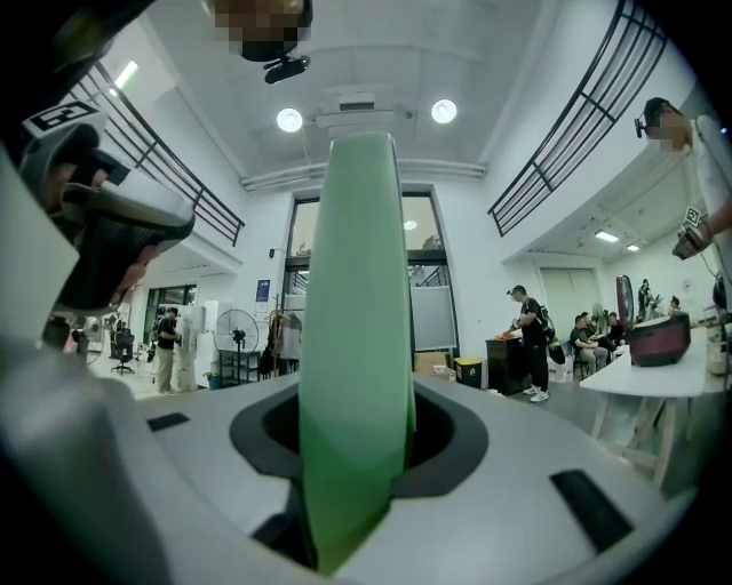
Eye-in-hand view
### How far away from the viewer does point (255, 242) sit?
The camera is 3.22 m from point (255, 242).

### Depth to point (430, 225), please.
It's roughly 3.46 m from the lens.

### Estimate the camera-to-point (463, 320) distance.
About 2.68 m.

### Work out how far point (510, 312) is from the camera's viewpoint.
Maybe 2.63 m.

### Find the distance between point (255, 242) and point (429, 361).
It comes to 3.97 m.

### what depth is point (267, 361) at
2.47 m, roughly.

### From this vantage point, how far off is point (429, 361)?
Close to 2.40 m.

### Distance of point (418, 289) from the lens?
I'd say 3.11 m.

